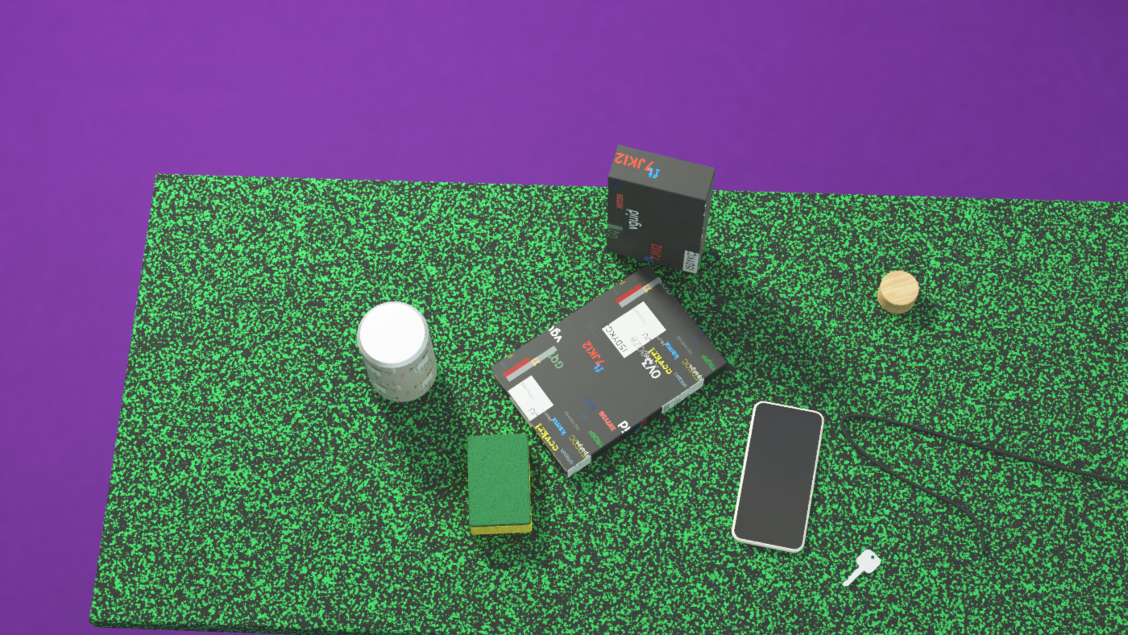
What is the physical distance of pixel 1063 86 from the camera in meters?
2.791

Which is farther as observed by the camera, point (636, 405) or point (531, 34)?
point (531, 34)

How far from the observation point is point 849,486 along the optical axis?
5.907ft

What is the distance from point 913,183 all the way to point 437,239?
1076 mm

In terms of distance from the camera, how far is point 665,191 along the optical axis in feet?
5.701

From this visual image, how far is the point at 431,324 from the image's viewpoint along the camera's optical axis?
1879 mm

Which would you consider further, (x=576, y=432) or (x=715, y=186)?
(x=715, y=186)

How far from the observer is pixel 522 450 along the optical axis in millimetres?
1785

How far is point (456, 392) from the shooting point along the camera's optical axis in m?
1.848

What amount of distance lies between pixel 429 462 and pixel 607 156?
3.428ft

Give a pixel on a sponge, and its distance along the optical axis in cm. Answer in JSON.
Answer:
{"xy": [499, 483], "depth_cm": 177.1}

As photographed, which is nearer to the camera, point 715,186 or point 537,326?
point 537,326

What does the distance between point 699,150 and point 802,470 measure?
104.9 centimetres

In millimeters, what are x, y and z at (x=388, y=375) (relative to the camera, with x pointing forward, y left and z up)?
(1765, 181, -59)

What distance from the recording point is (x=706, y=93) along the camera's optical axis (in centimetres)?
279.7

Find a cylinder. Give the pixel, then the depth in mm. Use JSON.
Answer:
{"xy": [897, 292], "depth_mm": 1859}

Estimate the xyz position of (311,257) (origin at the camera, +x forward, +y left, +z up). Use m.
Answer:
(1.913, 0.283, 0.067)

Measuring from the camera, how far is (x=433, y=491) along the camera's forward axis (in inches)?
71.07

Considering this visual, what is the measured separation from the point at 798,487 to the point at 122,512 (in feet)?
2.335
